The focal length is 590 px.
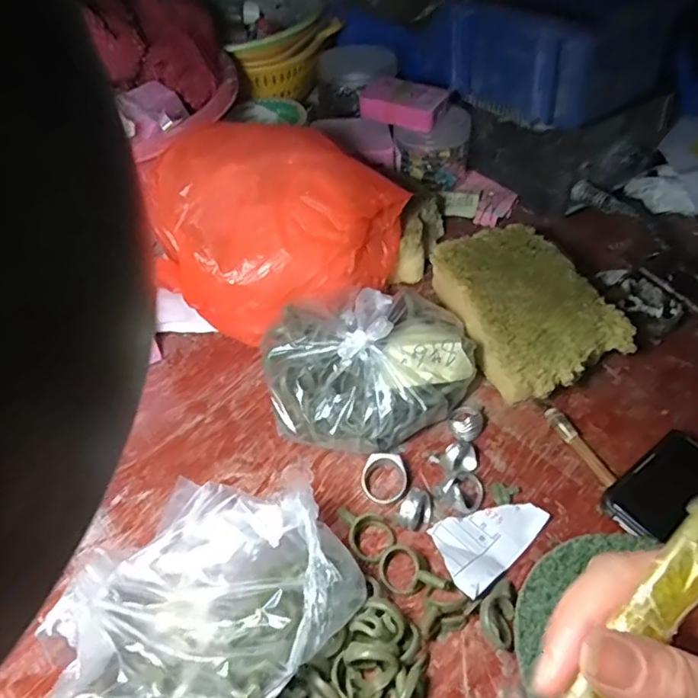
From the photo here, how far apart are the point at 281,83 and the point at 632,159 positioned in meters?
0.349

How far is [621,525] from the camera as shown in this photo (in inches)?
12.93

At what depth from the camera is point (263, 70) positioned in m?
0.601

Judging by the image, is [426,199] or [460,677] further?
[426,199]

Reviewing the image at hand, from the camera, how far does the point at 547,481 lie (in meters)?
0.360

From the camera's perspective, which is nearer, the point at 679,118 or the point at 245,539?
the point at 245,539

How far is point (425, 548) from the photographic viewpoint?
1.091 ft

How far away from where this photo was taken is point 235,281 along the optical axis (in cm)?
38.7

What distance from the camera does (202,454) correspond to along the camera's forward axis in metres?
0.381

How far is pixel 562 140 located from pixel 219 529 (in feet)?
1.361

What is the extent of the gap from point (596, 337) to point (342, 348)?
172 millimetres

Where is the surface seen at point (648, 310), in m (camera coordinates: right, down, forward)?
(0.223, -0.029, 0.443)

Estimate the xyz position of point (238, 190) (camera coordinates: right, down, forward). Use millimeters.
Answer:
(-74, -105, 396)

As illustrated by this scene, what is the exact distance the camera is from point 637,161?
50.2 centimetres

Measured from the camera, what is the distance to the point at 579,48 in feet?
1.406

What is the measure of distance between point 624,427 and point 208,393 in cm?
27.8

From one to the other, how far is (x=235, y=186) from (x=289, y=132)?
0.075 metres

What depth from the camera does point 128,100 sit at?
1.530ft

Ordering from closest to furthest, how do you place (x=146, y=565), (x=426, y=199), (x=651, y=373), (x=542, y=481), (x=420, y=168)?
(x=146, y=565), (x=542, y=481), (x=651, y=373), (x=426, y=199), (x=420, y=168)

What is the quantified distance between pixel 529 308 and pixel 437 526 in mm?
161

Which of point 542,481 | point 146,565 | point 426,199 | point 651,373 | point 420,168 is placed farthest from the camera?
point 420,168

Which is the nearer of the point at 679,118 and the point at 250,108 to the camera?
the point at 679,118

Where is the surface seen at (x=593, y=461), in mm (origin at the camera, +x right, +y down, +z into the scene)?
(149, 69, 363)
